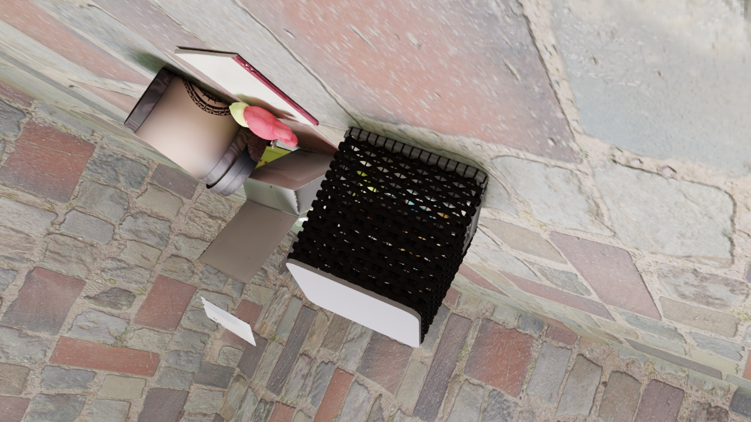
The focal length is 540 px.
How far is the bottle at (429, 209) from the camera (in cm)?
119.4
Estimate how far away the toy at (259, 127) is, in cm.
95.5
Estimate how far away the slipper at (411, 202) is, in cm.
110.7
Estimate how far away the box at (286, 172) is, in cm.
130.4
